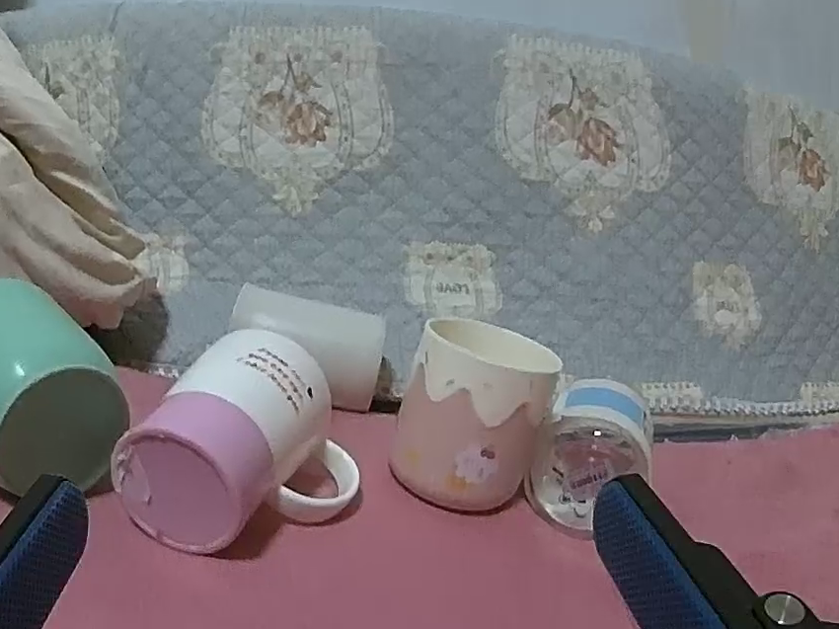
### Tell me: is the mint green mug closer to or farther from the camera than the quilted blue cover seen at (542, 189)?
closer

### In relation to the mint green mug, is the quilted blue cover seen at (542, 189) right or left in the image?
right

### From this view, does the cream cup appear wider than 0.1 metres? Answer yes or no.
no

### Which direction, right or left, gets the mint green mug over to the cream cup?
right

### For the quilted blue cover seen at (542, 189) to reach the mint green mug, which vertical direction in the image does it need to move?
down

